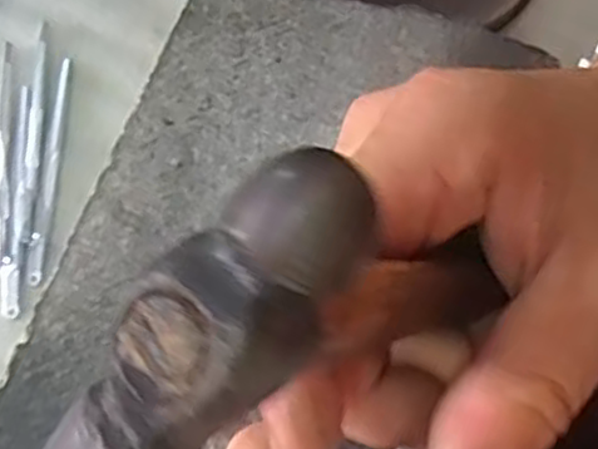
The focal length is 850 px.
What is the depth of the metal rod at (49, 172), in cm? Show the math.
Endpoints: (67, 58), (33, 287)
True size ≈ 9.8 cm
Size in the image = √((67 - 33)² + (287 - 58)²) = 232 px
Depth = focal length × true size / size in the image = 850 × 9.8 / 232 = 35.9 cm
